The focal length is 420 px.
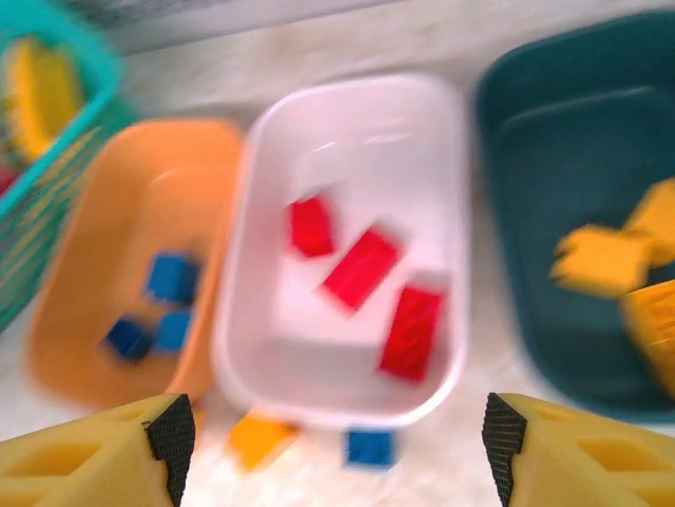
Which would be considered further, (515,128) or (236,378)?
(515,128)

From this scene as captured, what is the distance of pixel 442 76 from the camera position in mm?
372

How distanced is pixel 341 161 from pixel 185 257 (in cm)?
15.9

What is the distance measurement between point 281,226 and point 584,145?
0.246 metres

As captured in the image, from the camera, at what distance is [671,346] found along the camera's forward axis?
0.239 m

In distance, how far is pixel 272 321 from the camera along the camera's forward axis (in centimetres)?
33.4

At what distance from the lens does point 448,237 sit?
31.9 cm

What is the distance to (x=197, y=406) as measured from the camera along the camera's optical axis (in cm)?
34.3

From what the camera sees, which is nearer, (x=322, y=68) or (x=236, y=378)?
(x=236, y=378)

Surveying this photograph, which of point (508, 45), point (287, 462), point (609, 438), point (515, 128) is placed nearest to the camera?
point (609, 438)

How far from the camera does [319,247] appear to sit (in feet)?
1.076

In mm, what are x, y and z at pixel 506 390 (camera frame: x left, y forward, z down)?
(-115, 280, 90)

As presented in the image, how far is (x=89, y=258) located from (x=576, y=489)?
0.408 m

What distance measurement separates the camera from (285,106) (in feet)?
1.099

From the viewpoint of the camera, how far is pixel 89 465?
0.202ft

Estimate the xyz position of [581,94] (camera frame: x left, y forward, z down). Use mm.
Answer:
(-188, 316, -126)

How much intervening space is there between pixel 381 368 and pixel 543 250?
143 mm

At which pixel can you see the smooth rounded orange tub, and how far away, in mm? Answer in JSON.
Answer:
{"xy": [127, 211], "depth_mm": 406}
